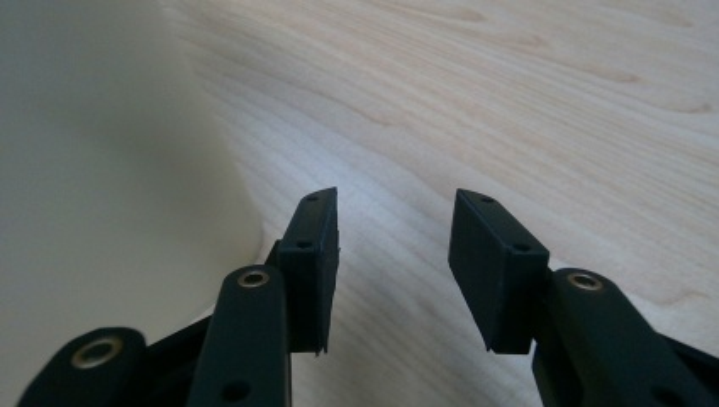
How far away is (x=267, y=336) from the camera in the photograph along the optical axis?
5.7cm

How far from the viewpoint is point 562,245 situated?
143mm

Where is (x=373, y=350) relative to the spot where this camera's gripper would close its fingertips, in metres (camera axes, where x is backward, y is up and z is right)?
(-0.014, -0.042, -0.004)

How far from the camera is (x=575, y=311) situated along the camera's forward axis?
0.061 metres

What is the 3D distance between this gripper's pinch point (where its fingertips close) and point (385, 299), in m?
0.034

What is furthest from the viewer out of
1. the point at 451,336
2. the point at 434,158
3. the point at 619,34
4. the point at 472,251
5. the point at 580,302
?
the point at 619,34

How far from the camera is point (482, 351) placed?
125mm

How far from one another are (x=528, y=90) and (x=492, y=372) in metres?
0.133

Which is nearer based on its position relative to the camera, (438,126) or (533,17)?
(438,126)

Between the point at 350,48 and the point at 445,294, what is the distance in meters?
0.137

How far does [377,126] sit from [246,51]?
3.41 inches

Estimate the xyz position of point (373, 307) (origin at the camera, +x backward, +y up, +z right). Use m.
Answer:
(-0.133, -0.037, 0.006)

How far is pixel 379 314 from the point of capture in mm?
132

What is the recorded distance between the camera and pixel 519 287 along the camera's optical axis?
75 mm

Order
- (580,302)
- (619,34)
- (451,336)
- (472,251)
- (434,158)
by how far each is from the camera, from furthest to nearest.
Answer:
1. (619,34)
2. (434,158)
3. (451,336)
4. (472,251)
5. (580,302)

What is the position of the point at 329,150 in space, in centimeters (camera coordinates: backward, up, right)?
(-16.6, 2.4, -1.3)

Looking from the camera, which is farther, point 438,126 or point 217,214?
point 438,126

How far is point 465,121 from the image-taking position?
0.172 meters

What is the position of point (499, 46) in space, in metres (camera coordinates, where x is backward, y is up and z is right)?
(-0.196, 0.084, 0.076)

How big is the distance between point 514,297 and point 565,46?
6.94 inches

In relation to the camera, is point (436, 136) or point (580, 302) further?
point (436, 136)

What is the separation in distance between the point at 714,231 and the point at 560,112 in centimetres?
7.6

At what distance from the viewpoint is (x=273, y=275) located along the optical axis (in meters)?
0.072

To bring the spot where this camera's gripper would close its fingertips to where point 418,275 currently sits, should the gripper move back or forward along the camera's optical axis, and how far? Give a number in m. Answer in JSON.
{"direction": "forward", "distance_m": 0.026}

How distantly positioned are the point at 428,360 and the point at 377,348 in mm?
18

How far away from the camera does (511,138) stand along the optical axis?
0.167 meters

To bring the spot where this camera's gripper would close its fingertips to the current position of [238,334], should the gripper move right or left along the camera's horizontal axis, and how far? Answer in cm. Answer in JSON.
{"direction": "left", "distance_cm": 2.8}
